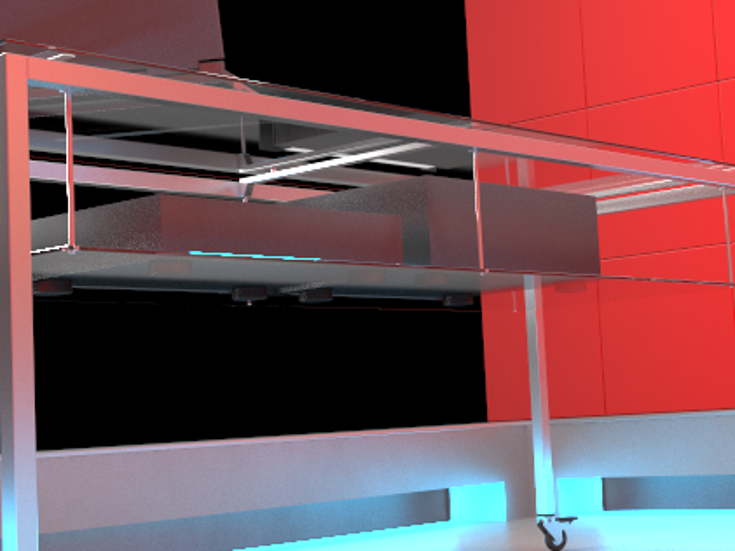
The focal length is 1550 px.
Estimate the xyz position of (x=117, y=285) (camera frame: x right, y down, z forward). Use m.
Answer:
(-0.33, 0.01, 2.09)

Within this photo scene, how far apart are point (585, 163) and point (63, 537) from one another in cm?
154

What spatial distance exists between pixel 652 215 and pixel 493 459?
1179 millimetres

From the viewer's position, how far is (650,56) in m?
4.83

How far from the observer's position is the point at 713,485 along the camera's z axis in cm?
393

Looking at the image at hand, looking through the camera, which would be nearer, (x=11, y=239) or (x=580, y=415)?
(x=11, y=239)

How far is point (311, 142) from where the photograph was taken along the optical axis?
2.27 meters

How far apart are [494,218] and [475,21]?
119 inches

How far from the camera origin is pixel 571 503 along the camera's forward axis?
407cm

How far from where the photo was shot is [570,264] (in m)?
2.55

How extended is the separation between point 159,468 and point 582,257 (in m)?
1.12

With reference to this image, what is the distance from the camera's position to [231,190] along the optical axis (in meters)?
2.53

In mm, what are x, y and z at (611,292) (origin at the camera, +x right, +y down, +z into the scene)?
(422, 29, 2649)

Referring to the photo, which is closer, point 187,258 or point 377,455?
point 187,258

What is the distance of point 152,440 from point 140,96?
2593mm

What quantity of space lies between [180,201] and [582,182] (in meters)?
1.02

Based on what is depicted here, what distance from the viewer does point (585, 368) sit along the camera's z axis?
4964 millimetres

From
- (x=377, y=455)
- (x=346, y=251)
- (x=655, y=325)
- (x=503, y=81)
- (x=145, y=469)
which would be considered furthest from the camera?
(x=503, y=81)

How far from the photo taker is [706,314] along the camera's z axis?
4.65m

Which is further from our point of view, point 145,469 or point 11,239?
point 145,469

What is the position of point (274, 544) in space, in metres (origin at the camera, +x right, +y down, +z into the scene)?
(-0.21, 0.64, 3.71)

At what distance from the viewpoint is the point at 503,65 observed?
5.25m

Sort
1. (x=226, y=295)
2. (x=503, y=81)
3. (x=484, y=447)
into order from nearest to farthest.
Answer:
(x=226, y=295) → (x=484, y=447) → (x=503, y=81)
